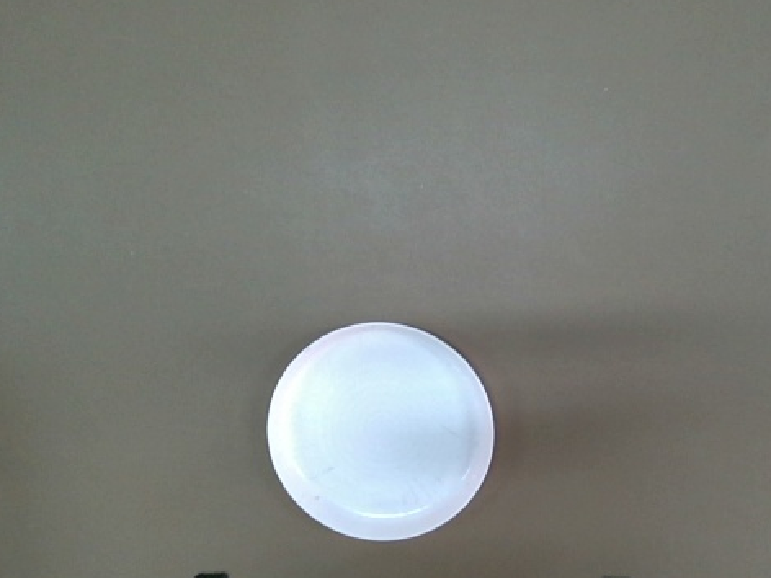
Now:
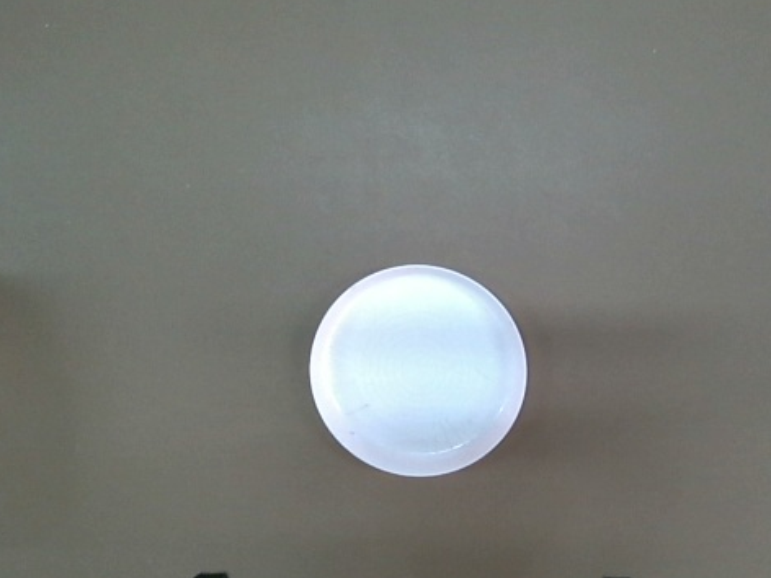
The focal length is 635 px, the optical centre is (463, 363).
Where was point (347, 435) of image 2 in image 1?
[311, 501]
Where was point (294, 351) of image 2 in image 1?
[253, 414]
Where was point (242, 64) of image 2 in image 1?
[181, 125]
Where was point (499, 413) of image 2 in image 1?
[469, 470]
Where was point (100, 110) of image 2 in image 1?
[37, 180]
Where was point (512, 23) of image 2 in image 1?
[456, 69]
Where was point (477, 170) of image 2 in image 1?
[430, 220]
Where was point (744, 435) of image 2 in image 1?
[727, 477]
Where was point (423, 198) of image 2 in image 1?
[376, 252]
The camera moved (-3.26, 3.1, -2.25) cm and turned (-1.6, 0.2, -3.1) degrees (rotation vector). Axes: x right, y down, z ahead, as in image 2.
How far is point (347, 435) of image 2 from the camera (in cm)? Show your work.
Match in image 1: (311, 501)
Lens distortion: small
With the camera's turn undone = (311, 501) rotated by (1.6, -0.2, 3.1) degrees = (303, 474)
Disparity in x = 303 − 347 = -44 px
Pixels from centre = 303 − 463 = -160 px
Depth = (focal length × move right − pixels from centre × move ahead) ÷ disparity = (635 × (-3.26) − (-160) × (-2.25)) ÷ (-44) = (-2070.1 − 360) ÷ (-44) = -2430.1 ÷ (-44) = 55.2 cm
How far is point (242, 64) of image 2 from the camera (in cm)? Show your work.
Match in image 1: (181, 125)
Lens distortion: small
With the camera's turn undone = (181, 125) rotated by (1.6, -0.2, 3.1) degrees = (189, 89)
Disparity in x = 189 − 242 = -53 px
Pixels from centre = 189 − 463 = -274 px
Depth = (focal length × move right − pixels from centre × move ahead) ÷ disparity = (635 × (-3.26) − (-274) × (-2.25)) ÷ (-53) = (-2070.1 − 616.5) ÷ (-53) = -2686.6 ÷ (-53) = 50.7 cm
